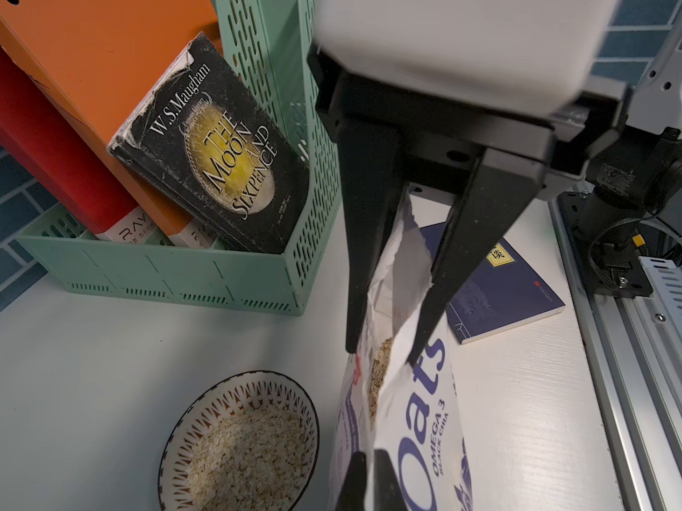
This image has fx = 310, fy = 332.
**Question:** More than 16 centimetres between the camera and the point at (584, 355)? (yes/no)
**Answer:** yes

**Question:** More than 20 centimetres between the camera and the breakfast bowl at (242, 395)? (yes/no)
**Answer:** yes

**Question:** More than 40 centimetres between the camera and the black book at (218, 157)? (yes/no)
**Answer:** no

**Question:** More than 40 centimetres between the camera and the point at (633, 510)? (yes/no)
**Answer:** no

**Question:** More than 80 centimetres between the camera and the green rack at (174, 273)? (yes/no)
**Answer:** no

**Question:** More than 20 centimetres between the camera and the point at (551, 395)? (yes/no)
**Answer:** yes

